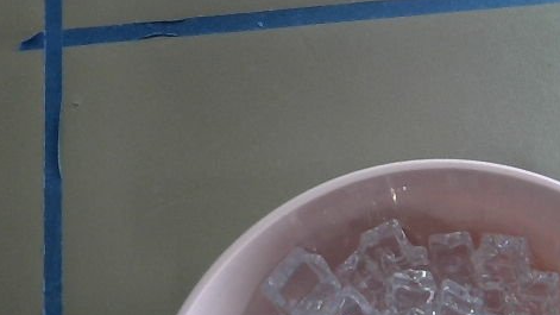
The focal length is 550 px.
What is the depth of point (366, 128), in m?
0.29
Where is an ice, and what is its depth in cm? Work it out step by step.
Pixel: (301, 285)
Endpoints: (279, 309), (324, 259)
Span in pixels = √((324 − 279)² + (309 − 259)²) = 67 px
Real span ≈ 2.9 cm
Distance = focal length × real span ÷ span in pixels = 550 × 2.9 ÷ 67 = 23.8 cm
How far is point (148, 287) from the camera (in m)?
0.28
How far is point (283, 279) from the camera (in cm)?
23.6
